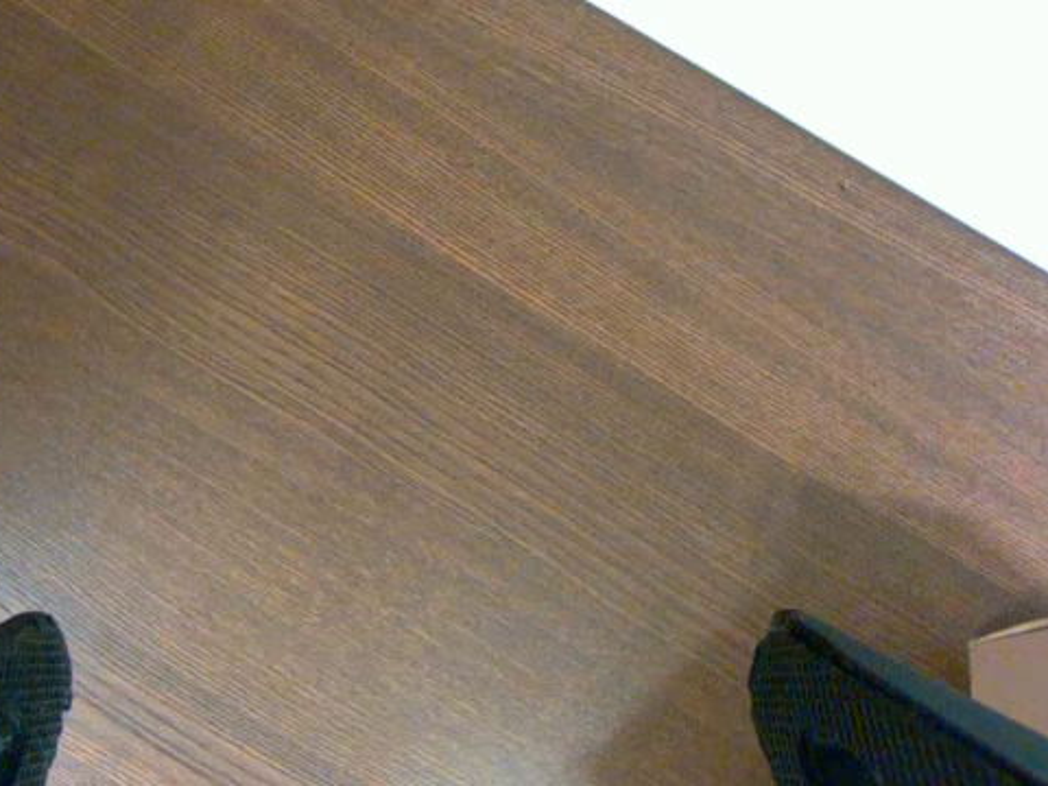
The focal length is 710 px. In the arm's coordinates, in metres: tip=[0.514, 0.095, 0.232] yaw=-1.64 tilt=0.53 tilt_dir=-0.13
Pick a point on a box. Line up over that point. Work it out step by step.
Box: at (1044, 675)
Where the gripper would land: (403, 501)
Gap right in the picture ≈ 0.286 m
Gap up in the picture ≈ -0.072 m
Picture right, in the arm's axes = (cos(yaw), sin(yaw)) = (cos(-1.64), sin(-1.64)) = (-0.069, -0.998)
Picture up, in the arm's axes = (-sin(yaw), cos(yaw)) = (0.998, -0.069)
Move = gap right × picture right + gap up × picture up = 0.286 × (-0.069, -0.998) + (-0.072) × (0.998, -0.069) = (-0.092, -0.280) m
Target = tip + move = (0.514, 0.095) + (-0.092, -0.280) = (0.422, -0.185) m
Length of the move = √((-0.092)² + (-0.280)²) = 0.295 m
Lined up before the move (within 0.02 m)? 0.295 ≥ 0.02, so no
